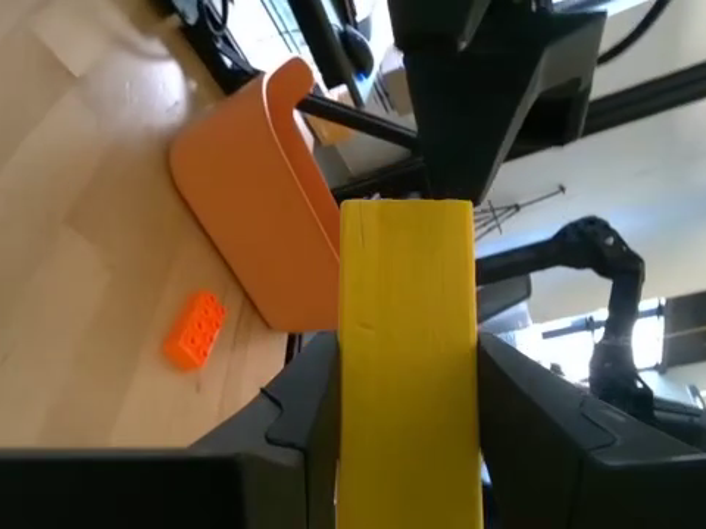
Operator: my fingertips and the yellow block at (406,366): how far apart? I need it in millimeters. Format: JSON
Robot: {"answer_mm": 13}
